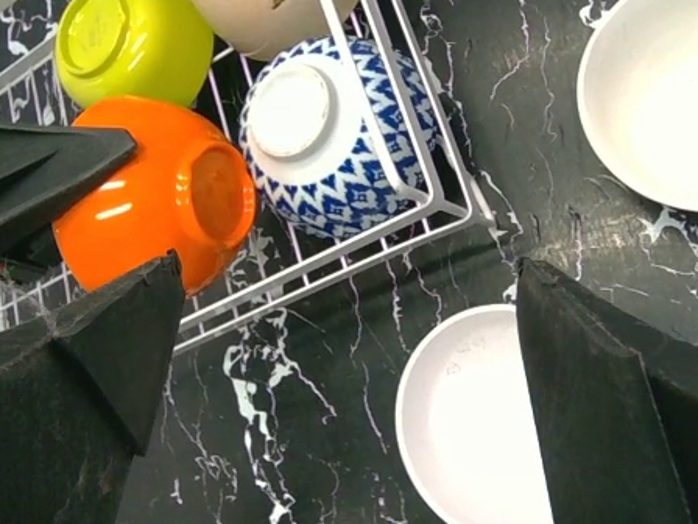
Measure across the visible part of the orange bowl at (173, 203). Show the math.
True size: about 8.2 cm
Edge pixels: (95, 189), (252, 221)
Apparent size = sqrt((252 - 95)^2 + (221 - 189)^2) = 160 px
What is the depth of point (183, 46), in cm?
42.1
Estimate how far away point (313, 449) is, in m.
0.41
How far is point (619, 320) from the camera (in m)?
0.10
